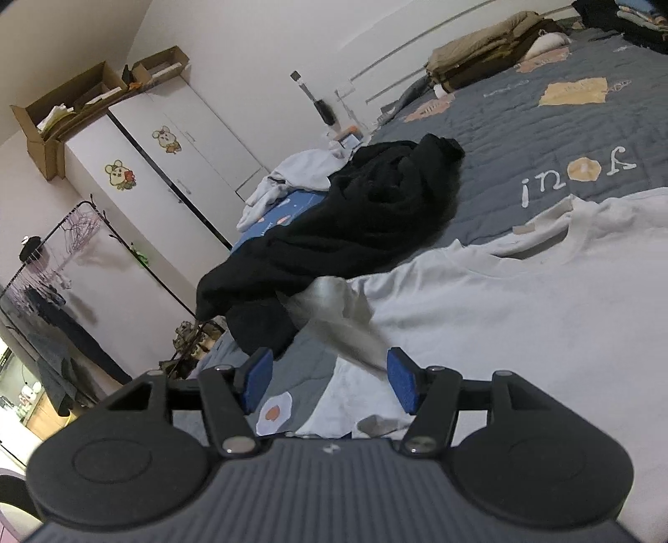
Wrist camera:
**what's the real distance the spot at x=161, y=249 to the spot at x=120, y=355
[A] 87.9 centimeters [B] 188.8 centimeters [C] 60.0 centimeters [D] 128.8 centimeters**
[A] 87.9 centimeters

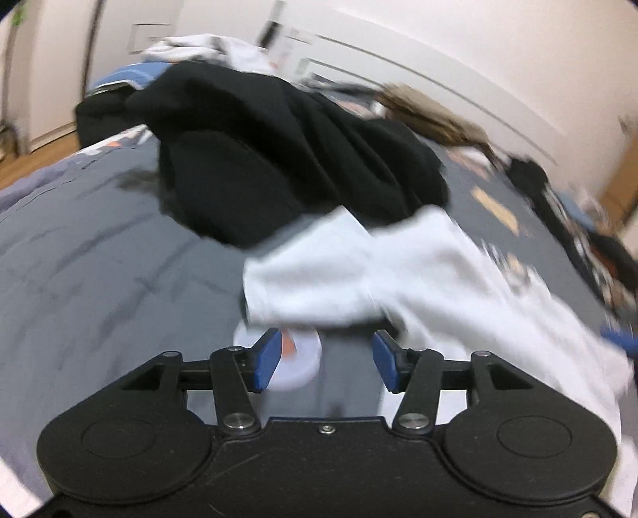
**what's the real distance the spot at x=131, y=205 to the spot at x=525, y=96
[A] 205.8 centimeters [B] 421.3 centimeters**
[A] 205.8 centimeters

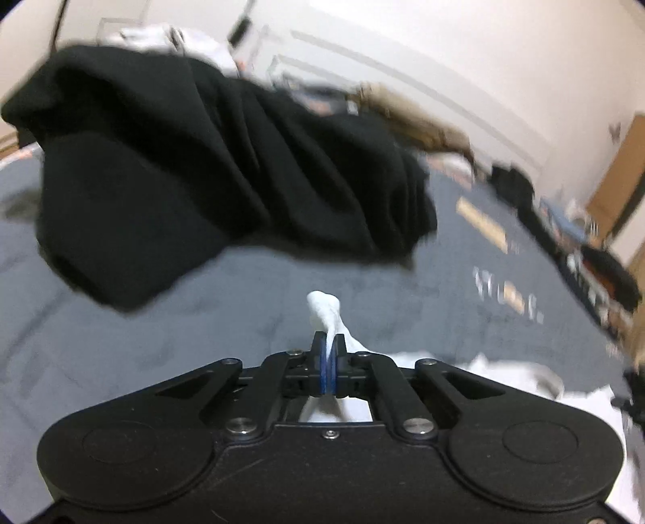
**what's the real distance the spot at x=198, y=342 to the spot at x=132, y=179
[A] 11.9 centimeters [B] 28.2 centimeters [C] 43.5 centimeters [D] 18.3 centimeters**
[A] 11.9 centimeters

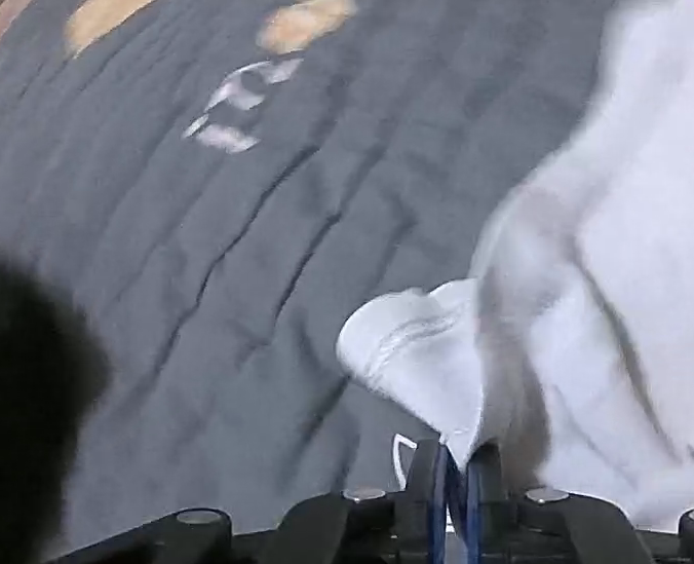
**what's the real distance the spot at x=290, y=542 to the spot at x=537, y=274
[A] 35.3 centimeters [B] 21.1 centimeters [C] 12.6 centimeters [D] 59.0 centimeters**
[C] 12.6 centimeters

